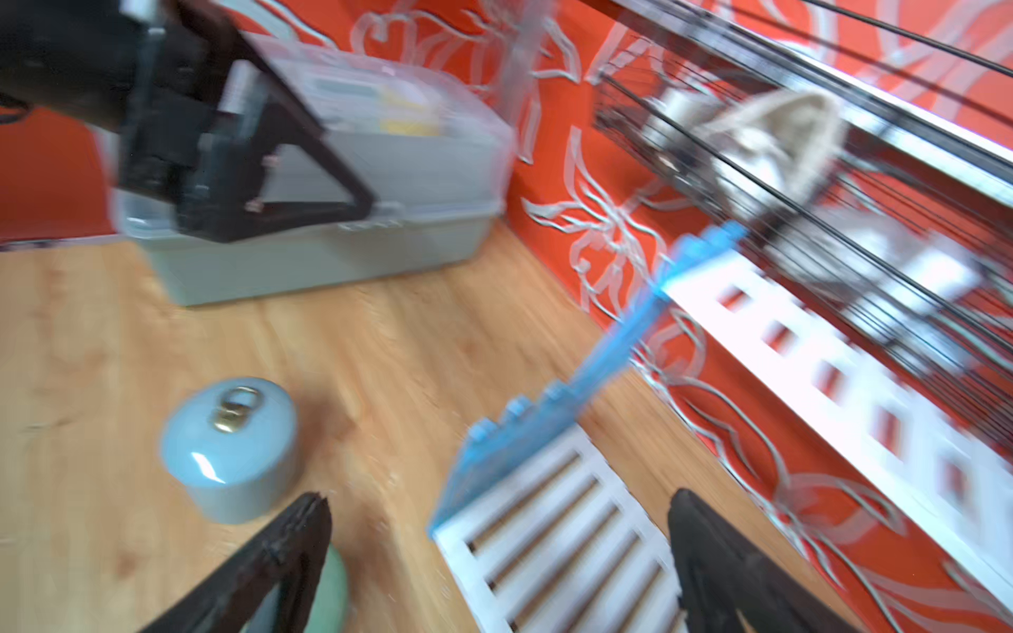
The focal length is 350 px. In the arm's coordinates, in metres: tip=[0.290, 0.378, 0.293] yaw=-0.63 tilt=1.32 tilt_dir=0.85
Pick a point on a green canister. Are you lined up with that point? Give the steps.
Green canister: pixel (331, 592)
Going straight down, the gripper lands: below the image
Gap right in the image ≈ -0.042 m
Gap up in the image ≈ 0.017 m
Image right, in the arm's axes = (cos(yaw), sin(yaw)) = (cos(-0.63), sin(-0.63)) = (0.808, -0.589)
Image up, in the arm's axes = (-sin(yaw), cos(yaw)) = (0.589, 0.808)
Move = gap right × image right + gap up × image up = -0.042 × (0.808, -0.589) + 0.017 × (0.589, 0.808) = (-0.024, 0.038) m
Target = tip + move = (0.290, 0.378) + (-0.024, 0.038) = (0.266, 0.416) m
Length of the move = √((-0.024)² + 0.038²) = 0.045 m
Lined up (within 0.02 m)? 0.045 ≥ 0.02, so no
